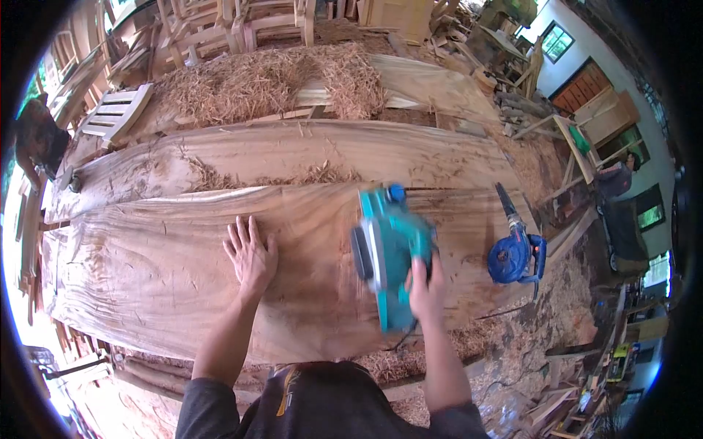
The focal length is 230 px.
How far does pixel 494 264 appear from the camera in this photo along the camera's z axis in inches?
22.79

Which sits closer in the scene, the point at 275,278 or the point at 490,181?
the point at 275,278

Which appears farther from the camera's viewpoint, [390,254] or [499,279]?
[499,279]

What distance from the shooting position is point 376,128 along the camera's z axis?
2.297 feet

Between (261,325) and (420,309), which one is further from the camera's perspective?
(261,325)

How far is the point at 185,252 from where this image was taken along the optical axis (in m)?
0.450

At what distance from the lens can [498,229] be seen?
0.687 metres

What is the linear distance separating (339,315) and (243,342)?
21.8 centimetres

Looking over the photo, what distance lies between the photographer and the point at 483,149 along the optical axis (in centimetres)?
79.5

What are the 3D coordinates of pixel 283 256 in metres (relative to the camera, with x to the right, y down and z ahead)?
(-0.144, 0.075, 0.493)

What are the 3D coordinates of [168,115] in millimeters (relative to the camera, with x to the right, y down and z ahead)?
(-685, -415, 585)

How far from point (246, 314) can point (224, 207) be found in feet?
0.895

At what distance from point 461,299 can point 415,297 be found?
32.1cm

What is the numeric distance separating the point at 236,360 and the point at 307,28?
162.6 cm

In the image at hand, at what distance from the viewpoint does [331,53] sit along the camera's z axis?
0.808m

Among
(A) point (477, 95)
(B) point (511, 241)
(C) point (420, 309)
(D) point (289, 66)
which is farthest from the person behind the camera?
(A) point (477, 95)

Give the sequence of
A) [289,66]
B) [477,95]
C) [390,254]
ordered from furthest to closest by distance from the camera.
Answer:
1. [477,95]
2. [289,66]
3. [390,254]

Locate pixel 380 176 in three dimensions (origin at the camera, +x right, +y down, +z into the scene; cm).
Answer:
(9.9, -13.5, 64.6)

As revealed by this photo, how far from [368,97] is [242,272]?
0.703m

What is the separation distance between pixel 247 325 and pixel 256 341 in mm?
84

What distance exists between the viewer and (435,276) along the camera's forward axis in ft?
1.193

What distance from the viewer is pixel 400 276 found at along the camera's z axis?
436mm

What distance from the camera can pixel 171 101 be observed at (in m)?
0.601
